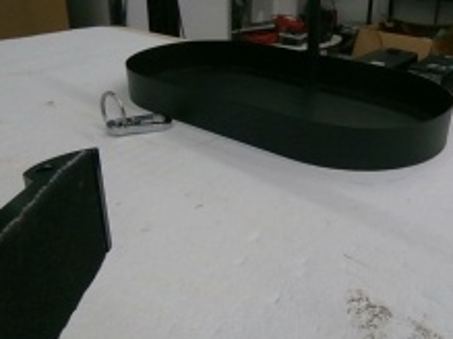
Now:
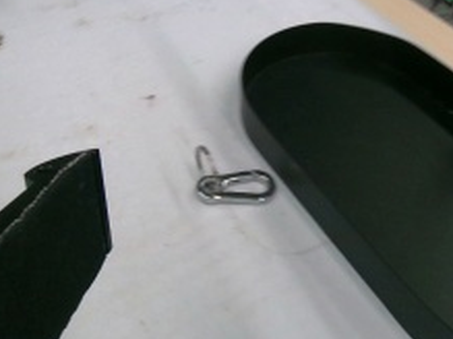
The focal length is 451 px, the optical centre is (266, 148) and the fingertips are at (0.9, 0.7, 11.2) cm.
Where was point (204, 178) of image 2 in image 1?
[111, 121]
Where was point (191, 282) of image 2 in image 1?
[117, 168]
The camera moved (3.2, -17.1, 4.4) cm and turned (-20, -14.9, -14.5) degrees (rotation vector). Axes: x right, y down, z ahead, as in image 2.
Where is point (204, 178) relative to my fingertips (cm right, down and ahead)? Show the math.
Same point in image 1: (111, 121)
Lens distortion: small
Without the rotation = (111, 121) rotated by (20, 14.9, 14.5) degrees = (258, -67)
Disparity in y = -67 − 178 = -245 px
Pixels from centre = -67 − 148 = -215 px
Depth = (focal length × move down − pixels from centre × move ahead) / disparity = (451 × (-17.1) − (-215) × 4.4) / (-245) = (-7712.1 − (-946)) / (-245) = -6766.1 / (-245) = 27.6 cm
Right of the camera = (x − centre x) × depth / focal length = (204 − 266) × 27.6 / 451 = -3.8 cm
Down from the camera = (y − centre y) × depth / focal length = (178 − 148) × 27.6 / 451 = 1.8 cm
Offset = (right, down, depth) − fingertips = (-3.8, 1.8, 27.6) − (0.9, 0.7, 11.2) = (-4.7, 1.1, 16.4) cm
If I closed now, would that point be between the fingertips? no
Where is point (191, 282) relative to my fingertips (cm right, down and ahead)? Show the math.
Same point in image 1: (117, 168)
Lens distortion: small
Without the rotation = (117, 168) rotated by (20, 14.9, 14.5) degrees = (254, -14)
Disparity in y = -14 − 282 = -296 px
Pixels from centre = -14 − 148 = -162 px
Depth = (focal length × move down − pixels from centre × move ahead) / disparity = (451 × (-17.1) − (-162) × 4.4) / (-296) = (-7712.1 − (-712.8)) / (-296) = -6999.3 / (-296) = 23.6 cm
Right of the camera = (x − centre x) × depth / focal length = (191 − 266) × 23.6 / 451 = -3.9 cm
Down from the camera = (y − centre y) × depth / focal length = (282 − 148) × 23.6 / 451 = 7.0 cm
Offset = (right, down, depth) − fingertips = (-3.9, 7.0, 23.6) − (0.9, 0.7, 11.2) = (-4.8, 6.3, 12.4) cm
If I closed now, would that point be between the fingertips? no
